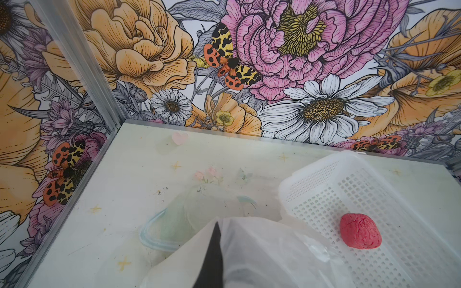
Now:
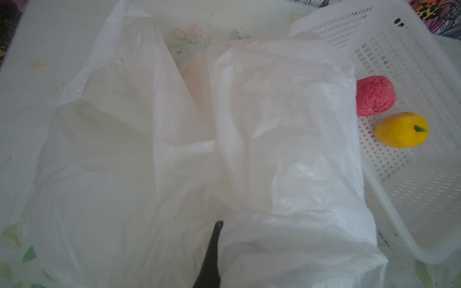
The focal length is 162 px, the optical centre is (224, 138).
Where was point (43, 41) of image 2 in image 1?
[103, 188]
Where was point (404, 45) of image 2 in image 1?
[373, 189]
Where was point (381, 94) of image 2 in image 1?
[366, 235]
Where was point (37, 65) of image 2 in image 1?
[95, 209]
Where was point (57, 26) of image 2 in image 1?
[115, 176]
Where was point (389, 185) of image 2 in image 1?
out of view
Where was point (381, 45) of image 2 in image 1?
[356, 185]
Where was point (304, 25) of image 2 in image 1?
[290, 181]
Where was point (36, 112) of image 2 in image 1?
[84, 252]
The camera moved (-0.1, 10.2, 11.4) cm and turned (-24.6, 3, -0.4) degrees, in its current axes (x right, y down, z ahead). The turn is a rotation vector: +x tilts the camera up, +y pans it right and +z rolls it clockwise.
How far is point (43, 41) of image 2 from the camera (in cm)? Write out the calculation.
Same point in image 1: (103, 188)
Lens distortion: small, but non-square pixels can throw off triangulation
Depth by eye: about 28.8 cm
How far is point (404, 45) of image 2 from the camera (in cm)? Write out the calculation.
Same point in image 1: (373, 189)
Lens distortion: small, but non-square pixels can throw off triangulation
Depth by eye: about 29.6 cm
